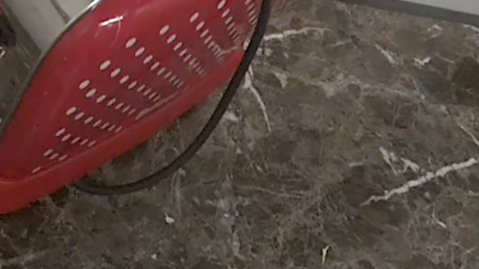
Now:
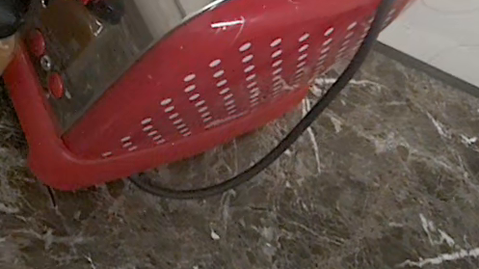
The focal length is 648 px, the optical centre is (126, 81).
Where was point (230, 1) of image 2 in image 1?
[105, 1]
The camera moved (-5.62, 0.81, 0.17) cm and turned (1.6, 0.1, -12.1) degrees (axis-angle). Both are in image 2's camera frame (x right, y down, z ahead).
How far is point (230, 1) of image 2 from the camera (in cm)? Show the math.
Same point in image 1: (105, 1)
Lens distortion: small, but non-square pixels can throw off triangulation
Depth by eye ≈ 31.3 cm
